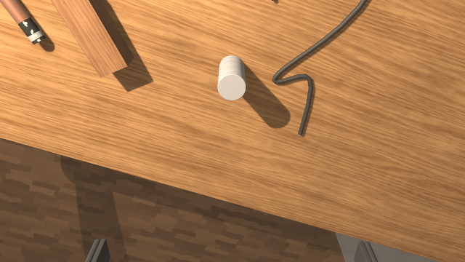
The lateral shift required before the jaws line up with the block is 135 millimetres left.
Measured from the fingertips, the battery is 325 millimetres away.
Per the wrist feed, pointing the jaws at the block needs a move up.
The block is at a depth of 337 millimetres.
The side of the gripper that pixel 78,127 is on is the left.
